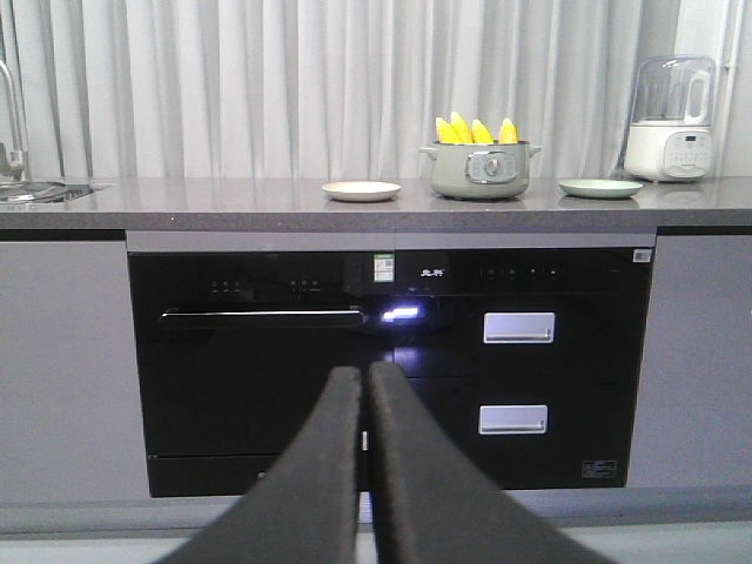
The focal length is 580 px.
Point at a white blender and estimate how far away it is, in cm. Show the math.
Location: (670, 141)
Edge pixels: (669, 56), (669, 180)
Size in the image = 180 − 56 = 124 px
Physical size ≈ 36.0 cm
Distance from the camera = focal length × physical size ÷ size in the image = 580 × 36.0 ÷ 124 = 168.4 cm
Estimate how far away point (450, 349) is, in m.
1.36
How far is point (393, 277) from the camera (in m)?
1.31
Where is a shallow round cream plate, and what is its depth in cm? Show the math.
Location: (361, 190)
Edge pixels: (324, 191), (397, 191)
Size in the image = 397 − 324 = 73 px
Physical size ≈ 17.4 cm
Distance from the camera = focal length × physical size ÷ size in the image = 580 × 17.4 ÷ 73 = 138.2 cm
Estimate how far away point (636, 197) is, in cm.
144.1
